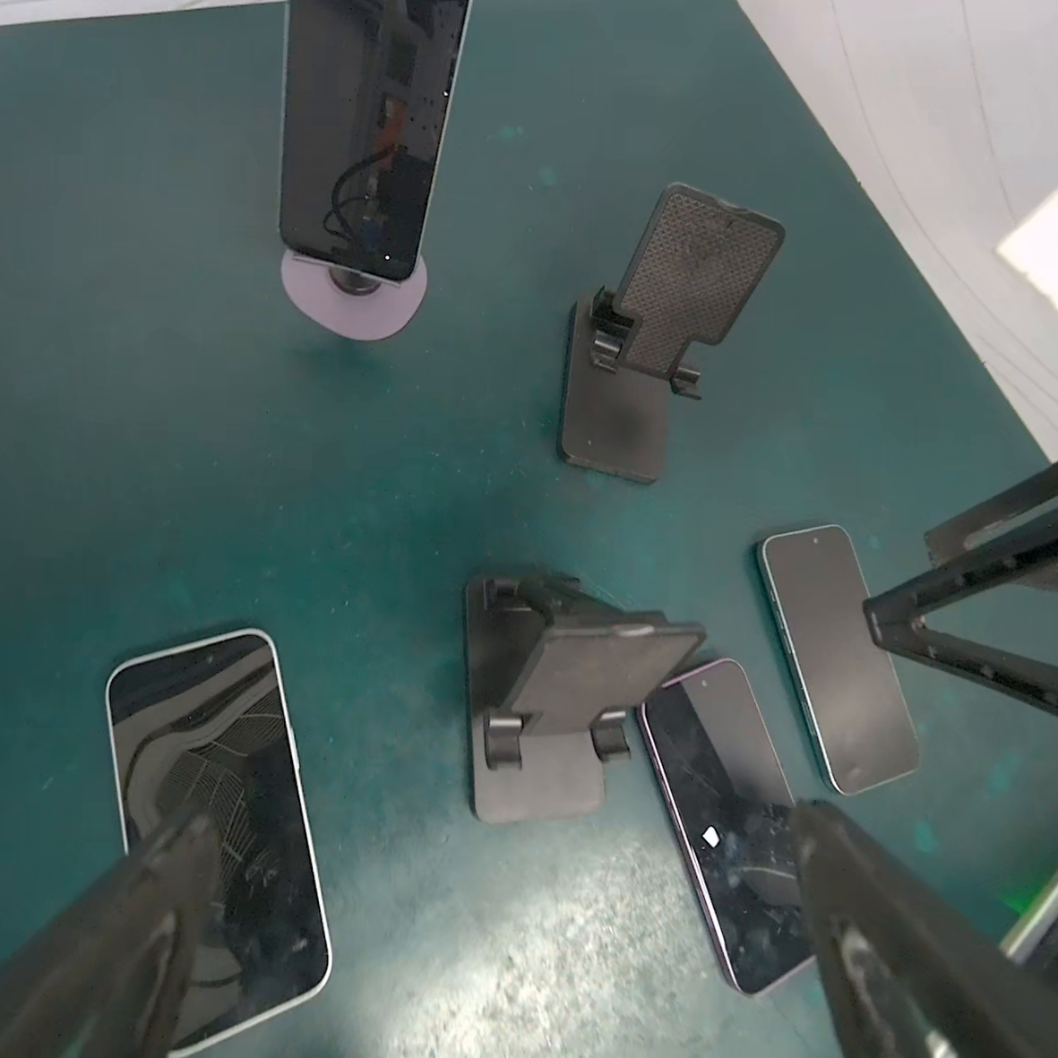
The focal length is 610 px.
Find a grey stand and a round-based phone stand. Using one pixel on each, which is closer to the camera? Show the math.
Grey stand: at (706, 249), depth ≈ 30.8 cm
Round-based phone stand: at (365, 313), depth ≈ 36.7 cm
Depths: 30.8 < 36.7
Answer: grey stand
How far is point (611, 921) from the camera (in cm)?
30.4
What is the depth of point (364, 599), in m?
0.318
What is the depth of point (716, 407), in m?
0.420
